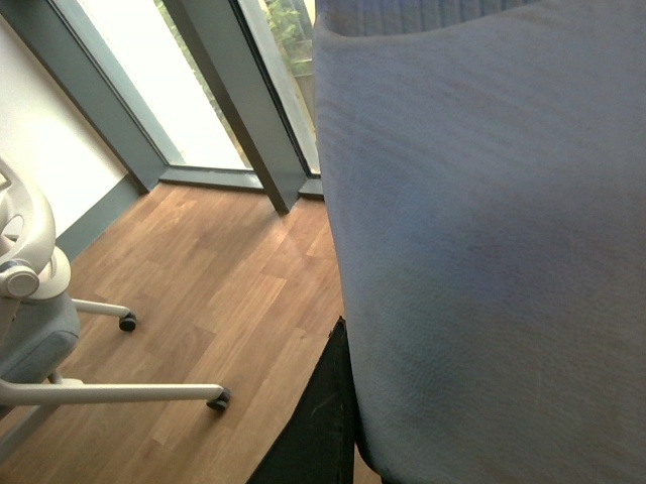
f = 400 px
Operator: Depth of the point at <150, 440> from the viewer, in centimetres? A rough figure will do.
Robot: 88 centimetres
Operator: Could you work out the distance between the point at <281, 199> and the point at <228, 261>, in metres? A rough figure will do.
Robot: 0.25 metres
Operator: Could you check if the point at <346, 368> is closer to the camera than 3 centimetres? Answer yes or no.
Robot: no
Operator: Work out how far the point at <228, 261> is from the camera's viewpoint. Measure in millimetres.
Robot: 1235 millimetres
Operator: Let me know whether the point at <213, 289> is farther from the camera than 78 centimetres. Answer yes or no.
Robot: yes
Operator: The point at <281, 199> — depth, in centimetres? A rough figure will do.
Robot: 126 centimetres
